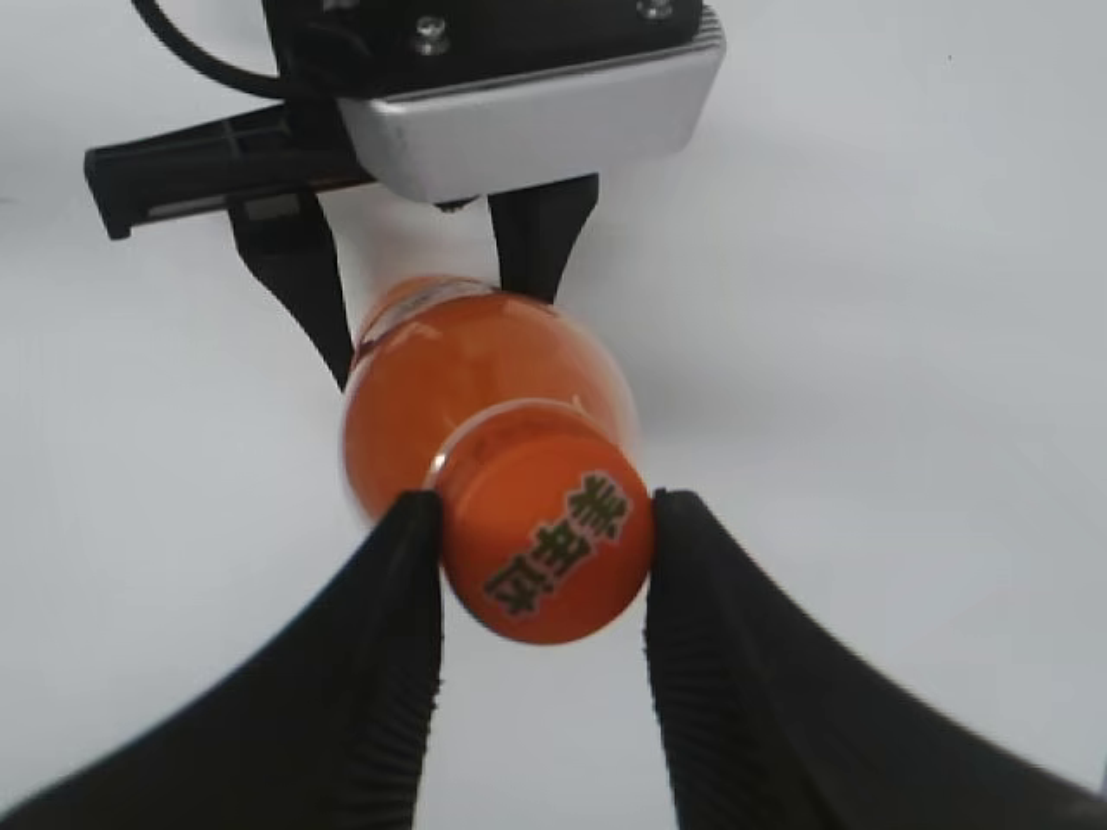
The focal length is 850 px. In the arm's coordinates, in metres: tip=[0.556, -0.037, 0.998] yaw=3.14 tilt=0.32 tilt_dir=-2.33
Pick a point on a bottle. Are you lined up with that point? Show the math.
Bottle: at (486, 402)
Going straight down, the gripper lands at: (549, 561)
Gap right in the image ≈ -0.004 m
Gap up in the image ≈ 0.017 m
Image right, in the arm's axes = (cos(yaw), sin(yaw)) = (cos(3.14), sin(3.14)) = (-1.000, 0.002)
Image up, in the arm's axes = (-sin(yaw), cos(yaw)) = (-0.002, -1.000)
Move = gap right * image right + gap up * image up = -0.004 * (-1.000, 0.002) + 0.017 * (-0.002, -1.000) = (0.004, -0.017) m
New position = tip + move = (0.556, -0.037) + (0.004, -0.017) = (0.560, -0.054) m
Distance to move = sqrt(0.004^2 + (-0.017)^2) = 0.017 m
Lined up (within 0.02 m)? 0.017 < 0.02, so yes
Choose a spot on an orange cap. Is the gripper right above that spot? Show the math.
Orange cap: at (547, 536)
Going straight down, the gripper lands at: (549, 561)
Gap right in the image ≈ -0.001 m
Gap up in the image ≈ 0.005 m
Image right, in the arm's axes = (cos(yaw), sin(yaw)) = (cos(3.14), sin(3.14)) = (-1.000, 0.002)
Image up, in the arm's axes = (-sin(yaw), cos(yaw)) = (-0.002, -1.000)
Move = gap right * image right + gap up * image up = -0.001 * (-1.000, 0.002) + 0.005 * (-0.002, -1.000) = (0.001, -0.005) m
New position = tip + move = (0.556, -0.037) + (0.001, -0.005) = (0.557, -0.042) m
Distance to move = sqrt(0.001^2 + (-0.005)^2) = 0.005 m
Lined up (within 0.02 m)? 0.005 < 0.02, so yes
